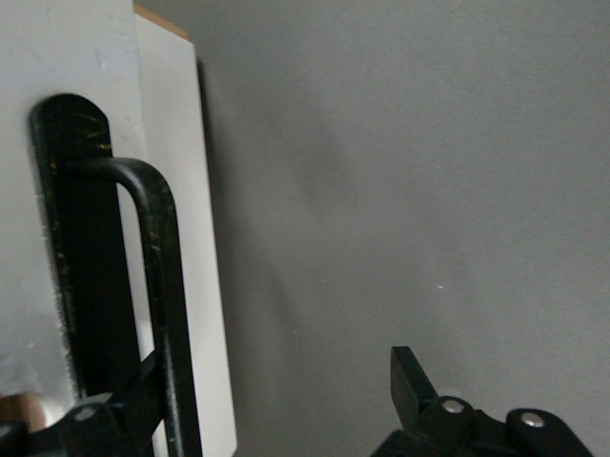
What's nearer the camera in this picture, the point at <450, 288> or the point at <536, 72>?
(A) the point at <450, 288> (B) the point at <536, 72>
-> B
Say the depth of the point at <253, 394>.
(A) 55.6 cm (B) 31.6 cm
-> B
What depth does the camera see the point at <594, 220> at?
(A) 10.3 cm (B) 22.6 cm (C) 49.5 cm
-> B
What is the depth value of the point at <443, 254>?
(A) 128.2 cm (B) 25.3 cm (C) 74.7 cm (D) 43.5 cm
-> B
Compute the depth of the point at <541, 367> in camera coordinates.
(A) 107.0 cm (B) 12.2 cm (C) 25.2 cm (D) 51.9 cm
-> C
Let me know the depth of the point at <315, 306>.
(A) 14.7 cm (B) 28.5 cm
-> B
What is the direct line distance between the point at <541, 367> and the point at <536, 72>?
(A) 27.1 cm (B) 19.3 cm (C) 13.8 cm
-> B
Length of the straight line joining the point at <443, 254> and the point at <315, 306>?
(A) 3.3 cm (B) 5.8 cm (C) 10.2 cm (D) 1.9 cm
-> C
